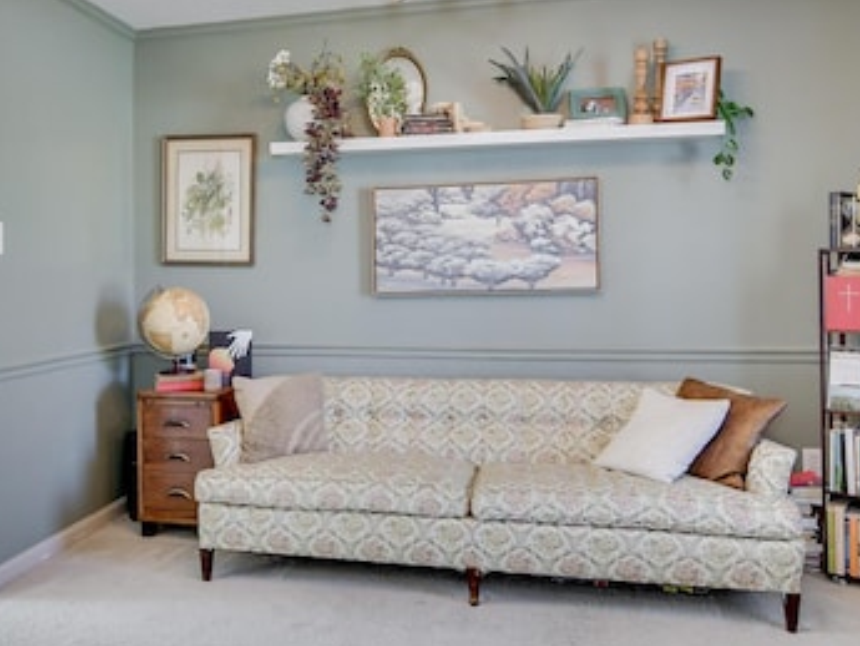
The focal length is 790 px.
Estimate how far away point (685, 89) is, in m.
3.570
